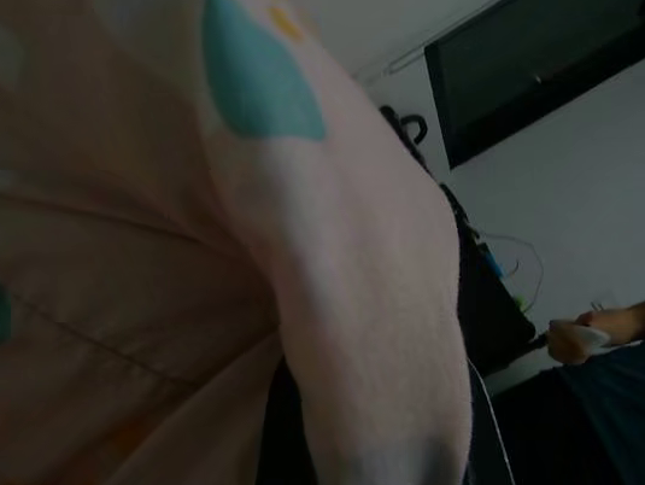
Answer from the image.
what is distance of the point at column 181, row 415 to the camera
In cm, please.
About 9.4 cm.
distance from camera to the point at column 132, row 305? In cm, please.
About 10.2 cm.
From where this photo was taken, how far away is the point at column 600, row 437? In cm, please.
About 94.7 cm.
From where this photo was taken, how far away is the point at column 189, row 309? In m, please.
About 0.100 m.
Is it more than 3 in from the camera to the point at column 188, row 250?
Yes.
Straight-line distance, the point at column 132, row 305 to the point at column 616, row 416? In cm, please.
About 110.6 cm.
